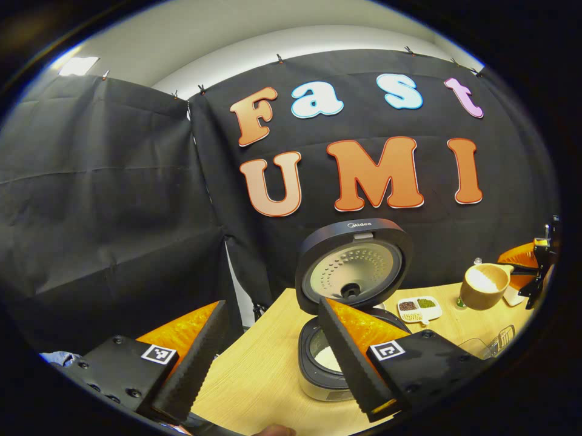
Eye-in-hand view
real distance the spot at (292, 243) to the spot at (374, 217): 421 millimeters
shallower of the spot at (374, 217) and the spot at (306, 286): the spot at (306, 286)
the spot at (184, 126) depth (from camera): 916 millimeters
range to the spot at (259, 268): 1156 millimeters
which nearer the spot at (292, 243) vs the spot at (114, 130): the spot at (114, 130)
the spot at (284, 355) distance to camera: 439 millimeters
